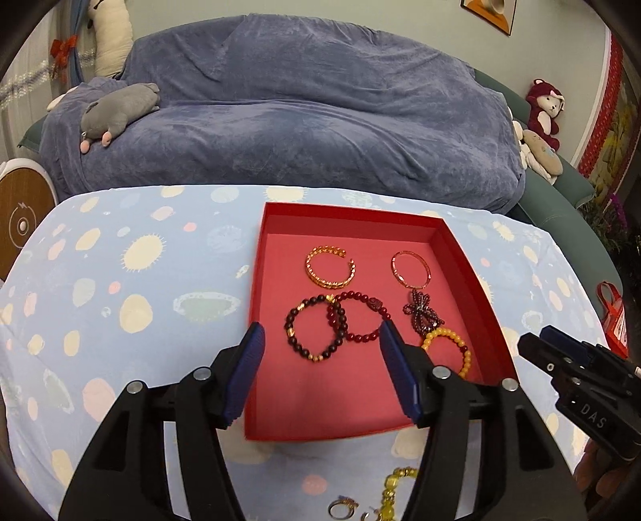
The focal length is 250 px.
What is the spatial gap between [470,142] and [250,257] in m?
1.17

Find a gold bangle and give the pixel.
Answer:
(331, 267)

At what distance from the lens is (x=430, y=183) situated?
828mm

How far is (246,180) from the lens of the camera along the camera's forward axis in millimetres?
753

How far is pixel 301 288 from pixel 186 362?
0.14m

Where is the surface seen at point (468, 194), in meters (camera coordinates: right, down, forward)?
(0.621, -0.277, 0.874)

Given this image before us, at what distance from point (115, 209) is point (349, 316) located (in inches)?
16.26

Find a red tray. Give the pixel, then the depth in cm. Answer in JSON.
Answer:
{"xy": [475, 281], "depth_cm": 24.3}

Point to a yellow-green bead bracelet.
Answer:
(395,493)

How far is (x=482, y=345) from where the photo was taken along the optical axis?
21.9cm

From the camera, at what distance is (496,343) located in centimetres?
19.7

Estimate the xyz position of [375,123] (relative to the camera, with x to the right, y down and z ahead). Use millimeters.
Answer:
(218, -545, 857)

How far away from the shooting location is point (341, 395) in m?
0.19

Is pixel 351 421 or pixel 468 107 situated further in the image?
pixel 468 107

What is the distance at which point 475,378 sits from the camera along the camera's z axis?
0.21 m

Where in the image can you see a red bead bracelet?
(363, 317)

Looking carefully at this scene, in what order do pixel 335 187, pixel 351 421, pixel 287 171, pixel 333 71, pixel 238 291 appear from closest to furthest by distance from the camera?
1. pixel 351 421
2. pixel 238 291
3. pixel 287 171
4. pixel 335 187
5. pixel 333 71

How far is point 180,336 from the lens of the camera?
20.2cm

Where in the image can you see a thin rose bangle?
[411, 269]

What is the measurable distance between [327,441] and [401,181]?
0.83 metres

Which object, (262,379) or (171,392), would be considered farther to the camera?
(262,379)

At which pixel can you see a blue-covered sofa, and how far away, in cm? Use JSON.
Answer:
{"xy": [301, 112], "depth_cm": 80.4}

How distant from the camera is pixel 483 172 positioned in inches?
33.25
